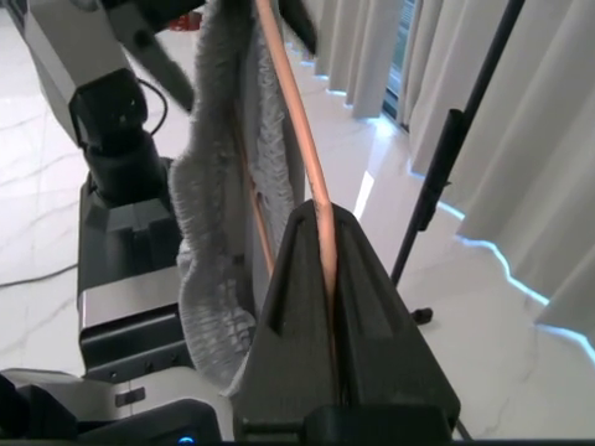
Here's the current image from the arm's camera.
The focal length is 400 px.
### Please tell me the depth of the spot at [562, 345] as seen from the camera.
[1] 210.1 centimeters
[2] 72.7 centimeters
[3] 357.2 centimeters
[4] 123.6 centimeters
4

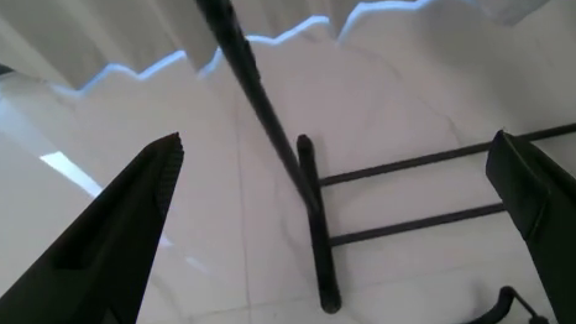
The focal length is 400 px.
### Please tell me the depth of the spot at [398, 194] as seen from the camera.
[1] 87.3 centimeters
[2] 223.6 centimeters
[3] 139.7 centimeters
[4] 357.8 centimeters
1

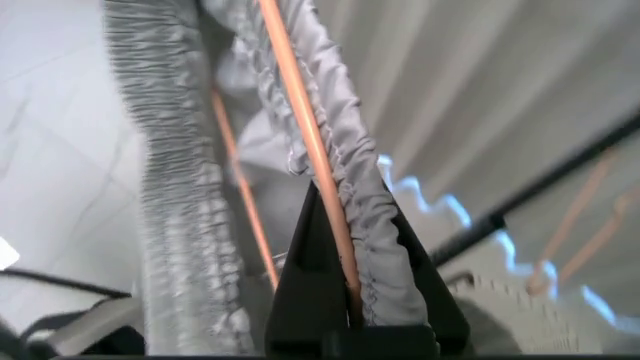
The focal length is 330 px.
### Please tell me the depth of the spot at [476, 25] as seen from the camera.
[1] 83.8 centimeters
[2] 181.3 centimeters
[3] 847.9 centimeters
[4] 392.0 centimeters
1

